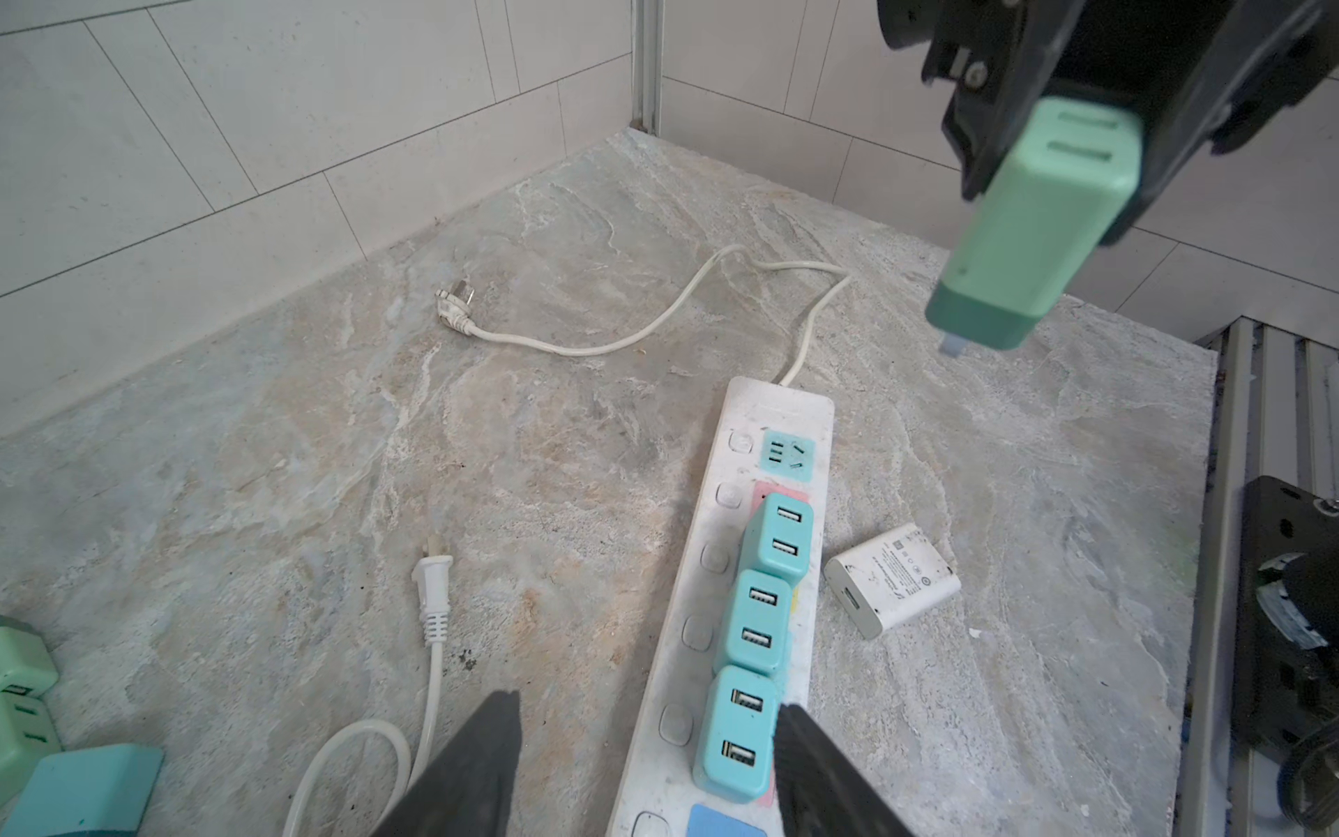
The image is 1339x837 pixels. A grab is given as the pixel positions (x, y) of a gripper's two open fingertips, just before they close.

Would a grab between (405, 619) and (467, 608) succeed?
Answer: Yes

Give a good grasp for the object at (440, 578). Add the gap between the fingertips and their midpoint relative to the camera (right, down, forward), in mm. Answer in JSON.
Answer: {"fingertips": [[425, 551], [461, 654]], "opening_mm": 66, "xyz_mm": [-121, 88, 272]}

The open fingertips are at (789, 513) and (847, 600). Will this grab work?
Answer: No

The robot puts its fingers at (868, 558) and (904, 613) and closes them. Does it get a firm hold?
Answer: No

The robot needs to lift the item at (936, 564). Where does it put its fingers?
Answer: [[851, 535], [923, 641]]

